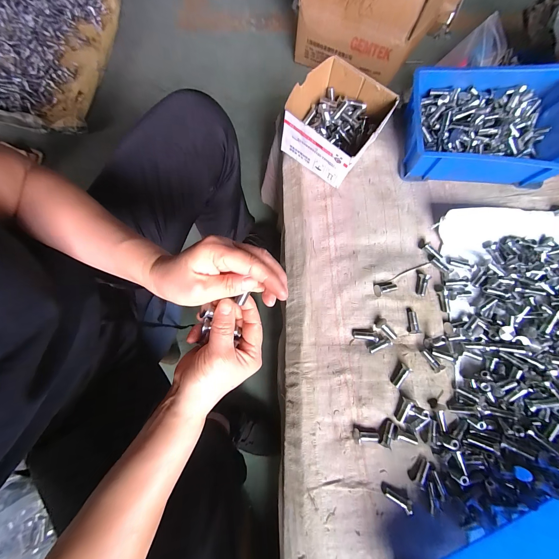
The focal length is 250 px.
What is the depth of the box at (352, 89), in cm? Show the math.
Edges: (363, 73), (299, 163)
Real size ≈ 18.7 cm
Apparent size = sqrt((363 - 299)^2 + (163 - 73)^2) = 110 px
Depth = focal length * real size / apparent size = 250 * 18.7 / 110 = 42.5 cm
